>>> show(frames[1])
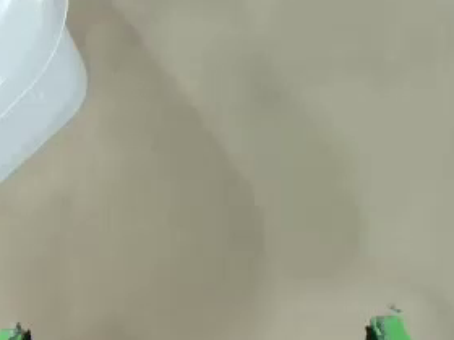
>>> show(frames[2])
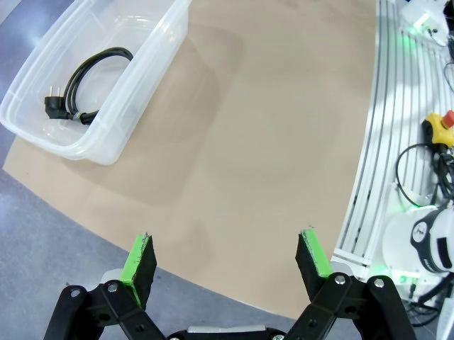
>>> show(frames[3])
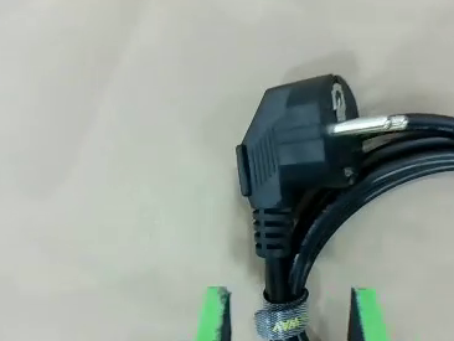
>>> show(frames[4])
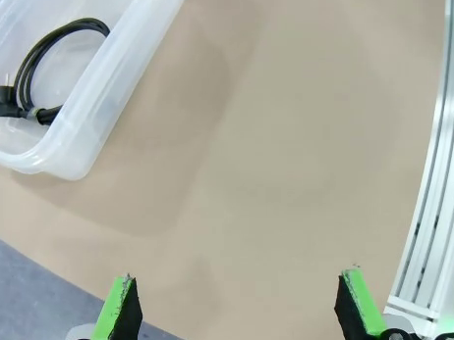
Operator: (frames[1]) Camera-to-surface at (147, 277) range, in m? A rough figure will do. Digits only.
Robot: 0.24
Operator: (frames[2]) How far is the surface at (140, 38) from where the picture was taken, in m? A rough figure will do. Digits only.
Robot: 0.42
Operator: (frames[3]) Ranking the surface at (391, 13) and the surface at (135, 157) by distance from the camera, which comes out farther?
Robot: surface at (135, 157)
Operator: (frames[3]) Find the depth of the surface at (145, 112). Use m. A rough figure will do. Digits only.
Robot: 0.17
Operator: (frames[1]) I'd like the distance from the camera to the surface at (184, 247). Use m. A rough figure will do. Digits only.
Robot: 0.24
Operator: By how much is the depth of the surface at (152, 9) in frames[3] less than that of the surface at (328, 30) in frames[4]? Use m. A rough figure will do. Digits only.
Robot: 0.26
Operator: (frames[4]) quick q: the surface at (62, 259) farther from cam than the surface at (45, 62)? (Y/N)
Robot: N
